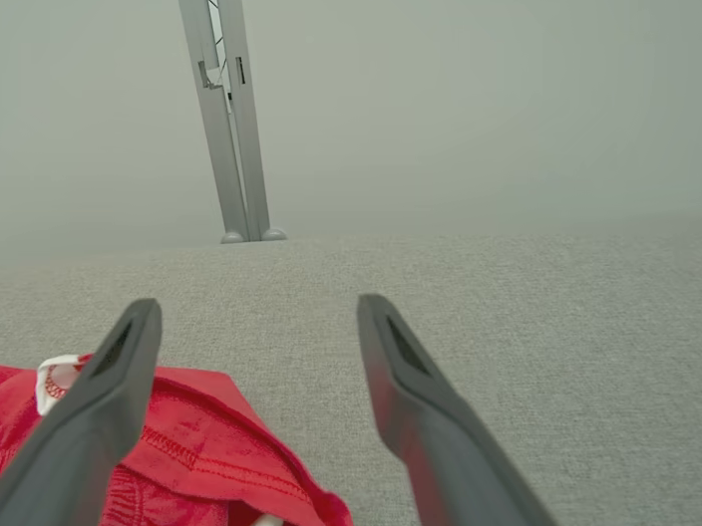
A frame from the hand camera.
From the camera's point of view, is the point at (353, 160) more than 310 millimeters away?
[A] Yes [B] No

[A]

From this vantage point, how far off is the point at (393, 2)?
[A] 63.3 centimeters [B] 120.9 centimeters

[A]

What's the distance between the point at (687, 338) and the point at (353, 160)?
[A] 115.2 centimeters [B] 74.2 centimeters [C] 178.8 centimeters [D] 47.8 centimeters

[D]

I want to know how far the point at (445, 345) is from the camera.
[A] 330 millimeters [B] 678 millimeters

[A]

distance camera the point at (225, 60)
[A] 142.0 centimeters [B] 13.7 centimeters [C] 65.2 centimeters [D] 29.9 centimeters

[C]

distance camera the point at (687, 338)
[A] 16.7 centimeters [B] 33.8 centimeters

[B]

